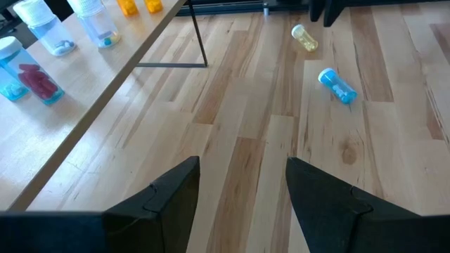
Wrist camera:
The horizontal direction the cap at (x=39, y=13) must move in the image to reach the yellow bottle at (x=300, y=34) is right.
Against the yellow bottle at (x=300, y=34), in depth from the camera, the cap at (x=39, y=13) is closer.
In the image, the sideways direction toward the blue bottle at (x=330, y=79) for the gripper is right.
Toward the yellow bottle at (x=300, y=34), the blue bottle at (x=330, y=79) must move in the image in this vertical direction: up.
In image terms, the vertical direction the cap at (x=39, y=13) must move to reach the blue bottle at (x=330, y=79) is down.
